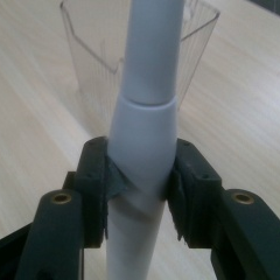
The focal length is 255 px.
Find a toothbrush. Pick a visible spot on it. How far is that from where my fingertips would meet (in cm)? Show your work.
Where the fingertips would meet: pixel (132, 154), depth ≈ 11.2 cm
Toothbrush: pixel (145, 134), depth ≈ 7.9 cm
Forward = object depth − fingertip depth = 7.9 − 11.2 = -3.3 cm
Right of the fingertips ≈ 0.1 cm
Down from the fingertips ≈ -0.8 cm
Distance = √(forward² + right² + down²) = √((-3.3)² + 0.1² + (-0.8)²) = 3.4 cm
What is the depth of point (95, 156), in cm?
8.5
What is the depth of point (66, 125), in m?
0.285
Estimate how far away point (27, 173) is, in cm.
25.3
